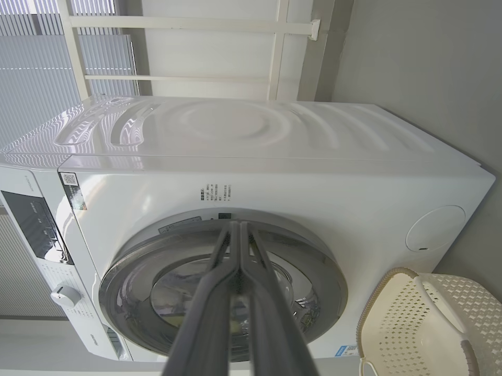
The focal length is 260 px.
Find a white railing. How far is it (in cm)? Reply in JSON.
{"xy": [277, 26], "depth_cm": 92.9}
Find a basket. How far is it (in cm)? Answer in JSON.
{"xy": [407, 340], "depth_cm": 54.6}
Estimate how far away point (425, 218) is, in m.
0.42
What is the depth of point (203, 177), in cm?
36.4
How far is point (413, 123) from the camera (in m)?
0.58
